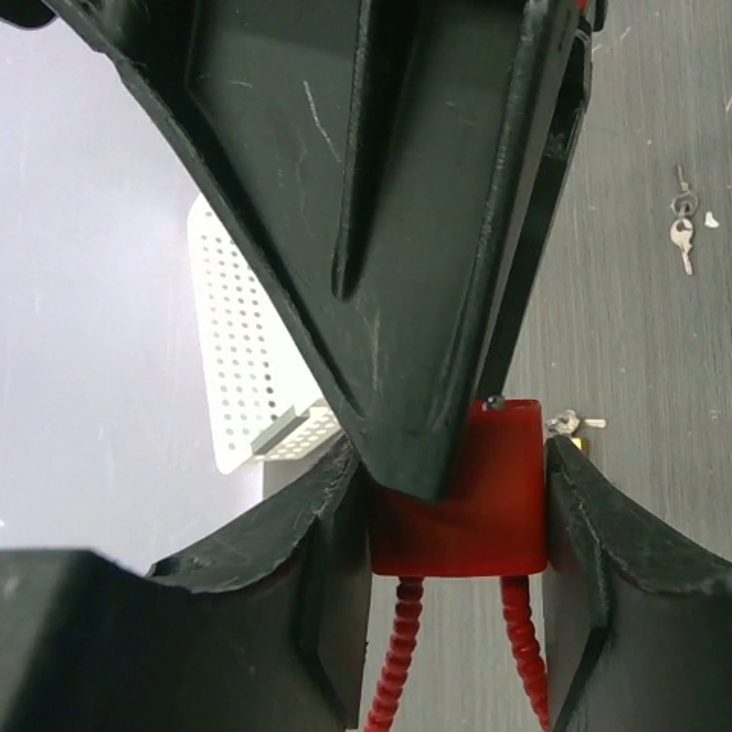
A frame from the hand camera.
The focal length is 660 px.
What is the lateral distance, with direction, from the gripper tips to the small key at (x=683, y=237) (millimeters)? Answer: right: 127 mm
How far does the arm still need to advance before the fingertips are even with the small key at (x=683, y=237) (millimeters)? Answer: 213 mm
